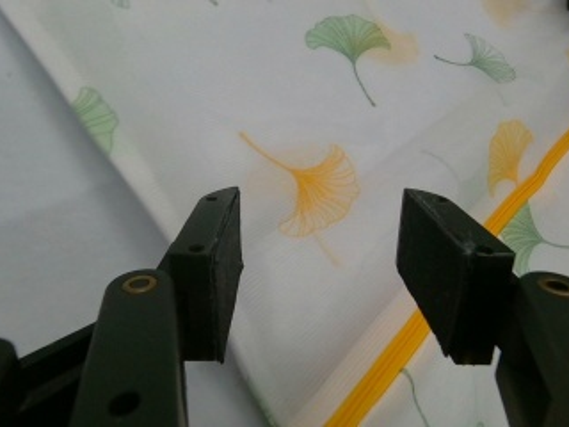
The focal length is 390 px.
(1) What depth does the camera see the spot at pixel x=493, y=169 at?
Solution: 23.5cm
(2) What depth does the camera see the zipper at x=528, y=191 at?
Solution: 24.0cm
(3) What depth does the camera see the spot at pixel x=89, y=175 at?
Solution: 15.1cm
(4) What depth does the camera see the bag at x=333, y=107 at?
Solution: 20.7cm
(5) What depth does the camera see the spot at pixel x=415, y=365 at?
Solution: 17.3cm
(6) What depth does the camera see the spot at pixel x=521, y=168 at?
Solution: 24.5cm
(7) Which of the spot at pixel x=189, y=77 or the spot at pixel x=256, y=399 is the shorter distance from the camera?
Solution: The spot at pixel x=256, y=399
